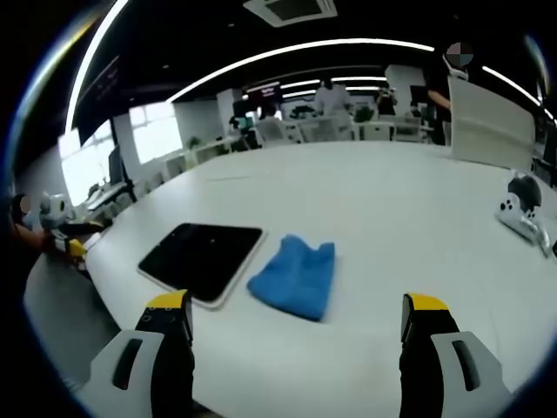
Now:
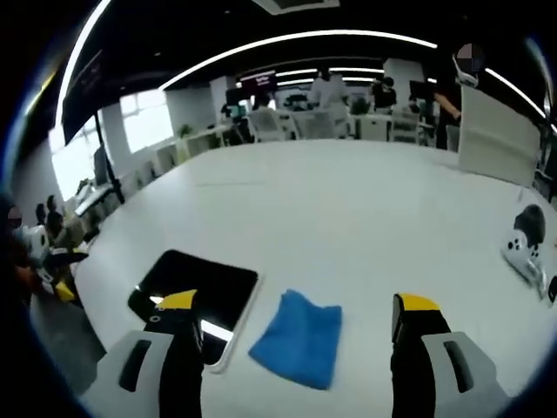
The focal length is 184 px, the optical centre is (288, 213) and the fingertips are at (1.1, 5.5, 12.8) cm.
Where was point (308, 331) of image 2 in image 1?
[303, 267]
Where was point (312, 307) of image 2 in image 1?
[309, 249]
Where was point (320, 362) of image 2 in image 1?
[315, 292]
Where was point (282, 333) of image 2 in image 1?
[280, 269]
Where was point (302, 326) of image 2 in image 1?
[298, 263]
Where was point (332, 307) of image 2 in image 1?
[325, 244]
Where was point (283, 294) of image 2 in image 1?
[282, 239]
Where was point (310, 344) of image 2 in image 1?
[305, 278]
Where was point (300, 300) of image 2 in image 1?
[298, 243]
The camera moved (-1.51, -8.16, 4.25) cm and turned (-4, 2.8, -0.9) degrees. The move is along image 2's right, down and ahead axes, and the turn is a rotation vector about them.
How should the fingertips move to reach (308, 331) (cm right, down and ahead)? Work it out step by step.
Match in image 1: (303, 267)
Lens distortion: too large to triangulate
Depth: about 17.2 cm
Right of the camera: about 2.1 cm
Down from the camera: about 13.0 cm
From the fingertips = (right, down, depth) - fingertips = (2.1, 13.0, 17.2) - (1.1, 5.5, 12.8) = (1.0, 7.5, 4.4) cm
Is that point where the fingertips would close? no
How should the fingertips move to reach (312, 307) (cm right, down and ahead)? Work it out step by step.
Match in image 1: (309, 249)
Lens distortion: too large to triangulate
Depth: about 19.5 cm
Right of the camera: about 2.8 cm
Down from the camera: about 11.1 cm
From the fingertips = (right, down, depth) - fingertips = (2.8, 11.1, 19.5) - (1.1, 5.5, 12.8) = (1.7, 5.6, 6.7) cm
Is that point where the fingertips would close? no
